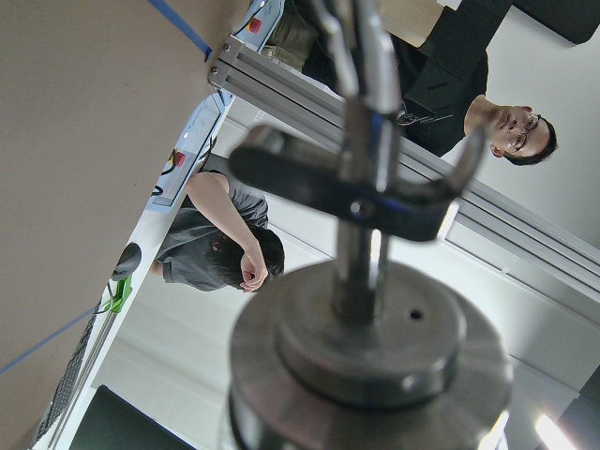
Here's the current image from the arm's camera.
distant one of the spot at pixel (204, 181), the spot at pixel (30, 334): the spot at pixel (204, 181)
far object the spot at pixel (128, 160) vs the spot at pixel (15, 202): the spot at pixel (128, 160)
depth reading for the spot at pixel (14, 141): 28.4 cm
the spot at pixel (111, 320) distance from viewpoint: 119.0 cm
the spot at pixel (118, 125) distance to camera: 41.3 cm
